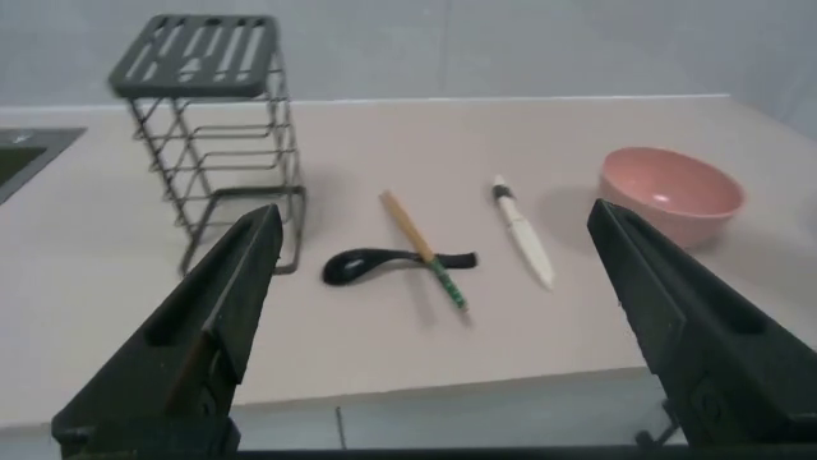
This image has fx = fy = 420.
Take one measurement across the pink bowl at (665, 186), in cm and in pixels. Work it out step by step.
Physical span ≈ 15.2 cm
Opposite edges: (611, 152), (726, 224)
Apparent span = sqrt((726 - 611)^2 + (224 - 152)^2) = 136 px
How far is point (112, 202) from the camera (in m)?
0.51
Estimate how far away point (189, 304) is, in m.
0.09
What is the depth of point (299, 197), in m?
0.53
